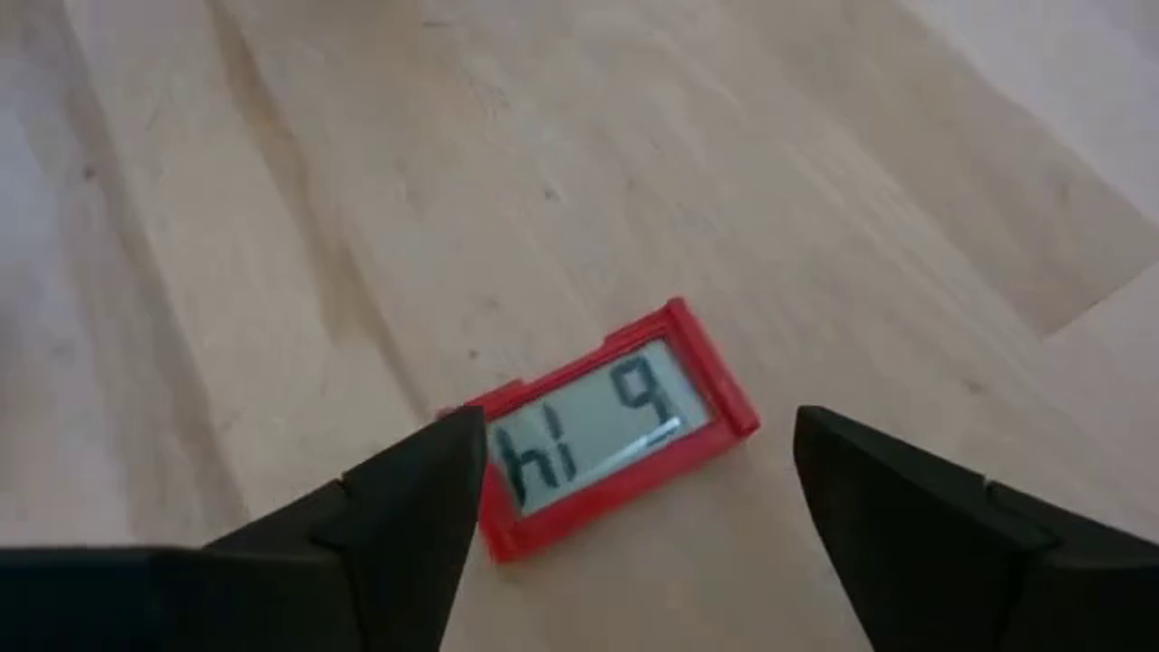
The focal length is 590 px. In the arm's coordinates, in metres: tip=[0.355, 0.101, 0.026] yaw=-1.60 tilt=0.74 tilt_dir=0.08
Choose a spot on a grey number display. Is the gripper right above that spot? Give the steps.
Grey number display: pixel (607, 435)
Going straight down, the gripper lands at: (638, 446)
Gap right in the image ≈ -0.006 m
Gap up in the image ≈ 0.003 m
Image right, in the arm's axes = (cos(yaw), sin(yaw)) = (cos(-1.60), sin(-1.60)) = (-0.029, -1.000)
Image up, in the arm's axes = (-sin(yaw), cos(yaw)) = (1.000, -0.029)
Move = gap right × image right + gap up × image up = -0.006 × (-0.029, -1.000) + 0.003 × (1.000, -0.029) = (0.003, 0.006) m
New position = tip + move = (0.355, 0.101) + (0.003, 0.006) = (0.358, 0.107) m
Distance to move = √(0.003² + 0.006²) = 0.007 m
Lined up (within 0.02 m)? 0.007 < 0.02, so yes
